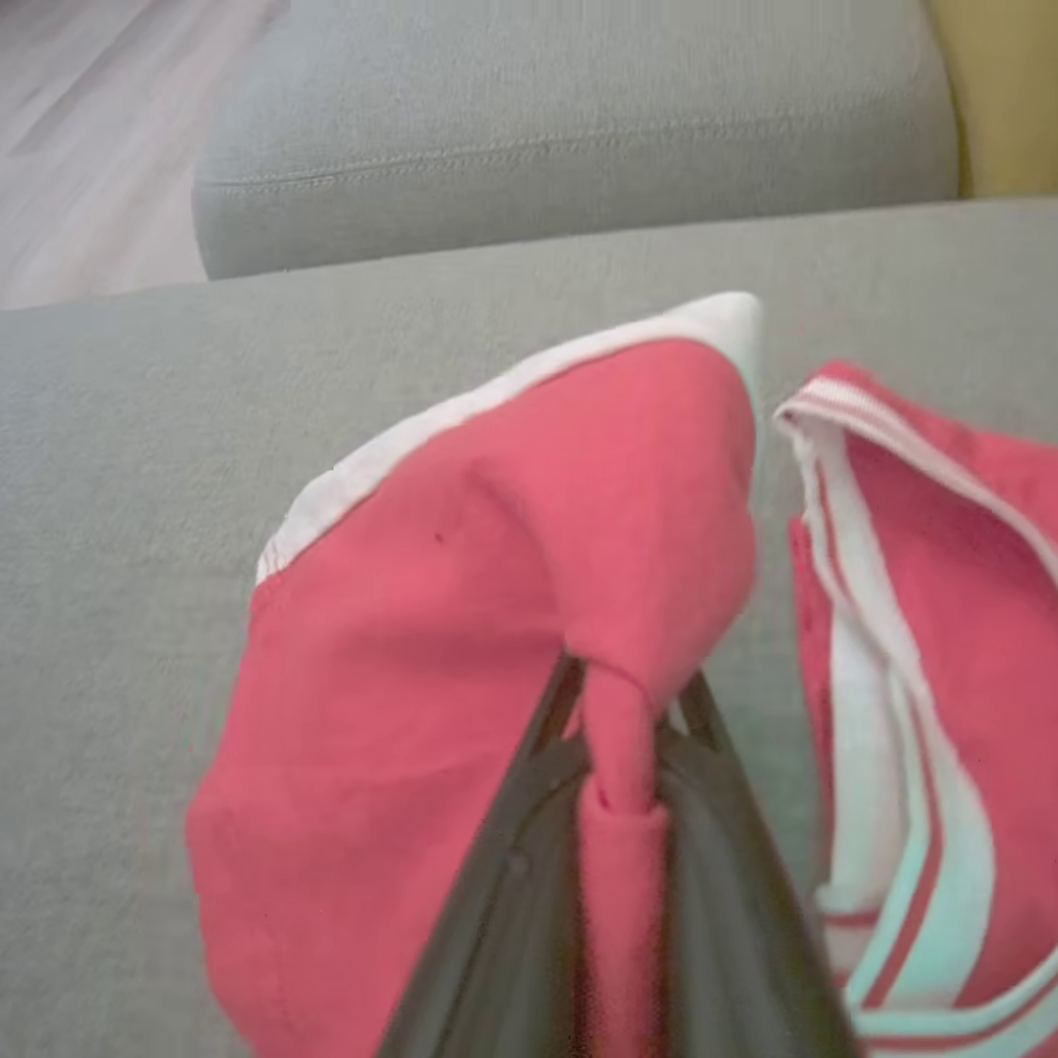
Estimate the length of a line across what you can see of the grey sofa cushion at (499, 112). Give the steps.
Actual span: about 52.2 cm
Edges: (206, 145), (941, 64)
Span in pixels = sqrt((941 - 206)^2 + (145 - 64)^2) = 739 px
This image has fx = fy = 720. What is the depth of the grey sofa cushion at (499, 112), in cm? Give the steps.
Depth = focal length * actual span / span in pixels = 720 * 52.2 / 739 = 50.9 cm
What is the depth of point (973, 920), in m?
0.142
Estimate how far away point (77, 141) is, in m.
1.395
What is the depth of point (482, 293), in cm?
32.7
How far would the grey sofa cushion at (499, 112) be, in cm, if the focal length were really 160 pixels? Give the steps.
Depth = focal length * actual span / span in pixels = 160 * 52.2 / 739 = 11.3 cm
